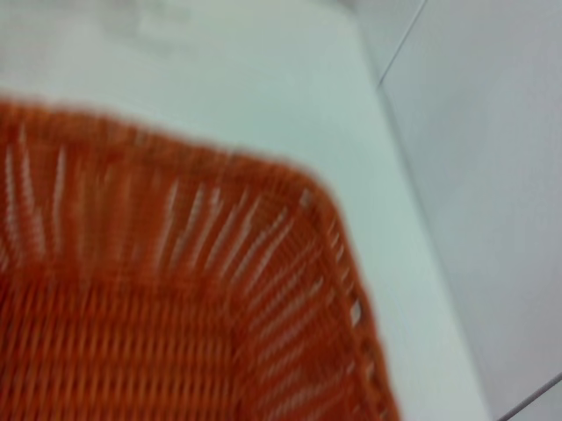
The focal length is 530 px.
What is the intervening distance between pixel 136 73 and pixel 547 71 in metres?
0.33

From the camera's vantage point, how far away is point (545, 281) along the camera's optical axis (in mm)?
333

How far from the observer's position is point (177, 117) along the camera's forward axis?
0.46 metres

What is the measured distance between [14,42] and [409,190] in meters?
0.37

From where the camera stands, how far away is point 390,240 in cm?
44.7

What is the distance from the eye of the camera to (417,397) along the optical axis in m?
0.35

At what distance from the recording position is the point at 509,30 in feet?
1.31

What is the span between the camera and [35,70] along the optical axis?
43.3 centimetres

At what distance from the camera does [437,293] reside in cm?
42.4

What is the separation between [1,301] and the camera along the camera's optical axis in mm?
304

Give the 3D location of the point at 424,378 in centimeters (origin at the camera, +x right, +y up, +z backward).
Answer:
(9.4, -11.4, -36.5)

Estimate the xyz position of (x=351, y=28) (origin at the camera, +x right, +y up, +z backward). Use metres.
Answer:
(0.083, 0.236, -0.688)

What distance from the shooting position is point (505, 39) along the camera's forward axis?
1.322 ft

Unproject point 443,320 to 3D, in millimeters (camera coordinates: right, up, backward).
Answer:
(119, -83, -406)
